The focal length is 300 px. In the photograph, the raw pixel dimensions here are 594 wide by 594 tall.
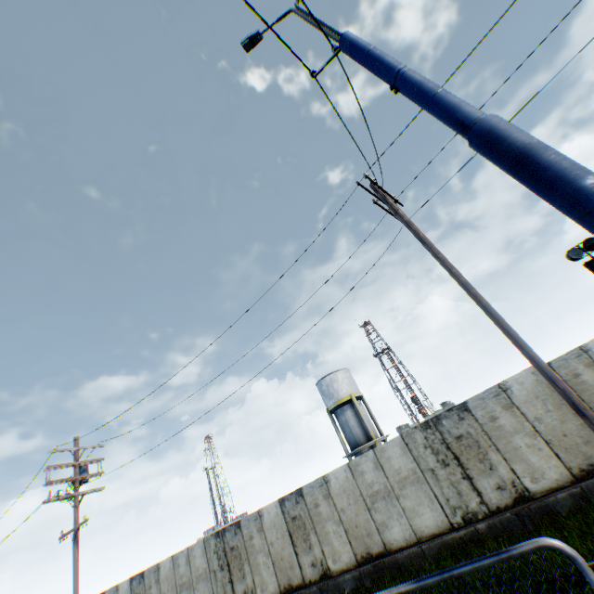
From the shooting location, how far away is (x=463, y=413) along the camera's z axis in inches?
391

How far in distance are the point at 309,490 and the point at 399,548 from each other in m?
3.65

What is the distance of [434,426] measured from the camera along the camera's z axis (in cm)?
1027

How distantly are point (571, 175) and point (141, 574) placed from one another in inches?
901

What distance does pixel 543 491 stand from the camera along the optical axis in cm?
839

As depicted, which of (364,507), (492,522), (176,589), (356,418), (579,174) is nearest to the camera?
(579,174)

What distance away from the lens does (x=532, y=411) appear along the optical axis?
8992 millimetres

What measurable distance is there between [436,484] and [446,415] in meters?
2.23

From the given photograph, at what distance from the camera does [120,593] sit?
52.7 ft

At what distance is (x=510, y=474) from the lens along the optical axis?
29.1 feet

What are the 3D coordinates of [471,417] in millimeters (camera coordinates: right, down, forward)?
(5731, 3958, 9781)

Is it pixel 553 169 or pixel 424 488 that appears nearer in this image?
pixel 553 169

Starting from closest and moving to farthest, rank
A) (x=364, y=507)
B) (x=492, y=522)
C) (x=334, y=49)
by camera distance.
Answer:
1. (x=334, y=49)
2. (x=492, y=522)
3. (x=364, y=507)

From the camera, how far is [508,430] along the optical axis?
9.18 meters

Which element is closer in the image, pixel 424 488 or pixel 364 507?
pixel 424 488

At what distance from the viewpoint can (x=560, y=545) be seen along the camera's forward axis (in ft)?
7.45

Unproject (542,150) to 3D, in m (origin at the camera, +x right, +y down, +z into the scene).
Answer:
(1.91, -1.14, 2.31)

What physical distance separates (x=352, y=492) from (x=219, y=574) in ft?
25.2

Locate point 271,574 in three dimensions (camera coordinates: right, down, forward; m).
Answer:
(-1.02, 11.14, 11.91)

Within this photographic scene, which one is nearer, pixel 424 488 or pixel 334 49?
pixel 334 49

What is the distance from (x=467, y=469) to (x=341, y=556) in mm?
5604

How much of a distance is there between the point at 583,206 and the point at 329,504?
502 inches

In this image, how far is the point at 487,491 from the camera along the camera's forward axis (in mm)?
9039
